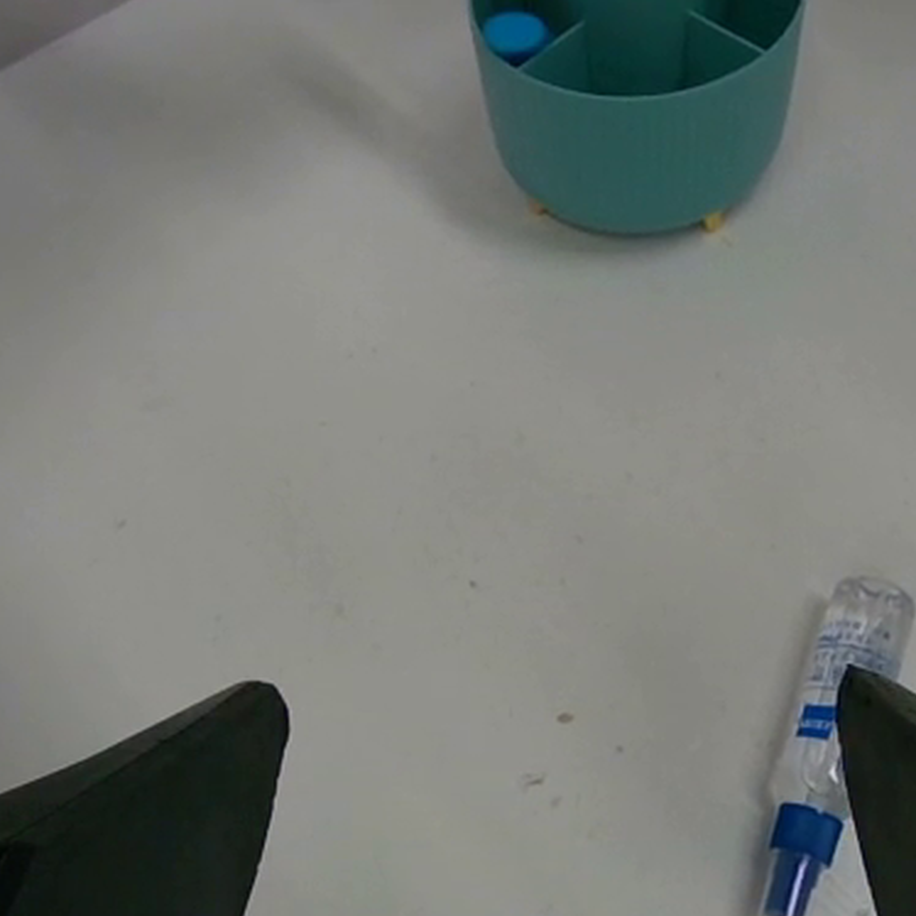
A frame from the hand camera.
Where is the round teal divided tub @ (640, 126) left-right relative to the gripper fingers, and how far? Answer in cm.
right: 2.7

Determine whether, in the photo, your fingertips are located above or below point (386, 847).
Above

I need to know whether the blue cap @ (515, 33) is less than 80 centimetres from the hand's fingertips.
Yes

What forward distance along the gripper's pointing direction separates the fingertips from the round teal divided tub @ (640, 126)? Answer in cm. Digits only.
31.9

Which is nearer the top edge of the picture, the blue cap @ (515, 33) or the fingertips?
The blue cap @ (515, 33)

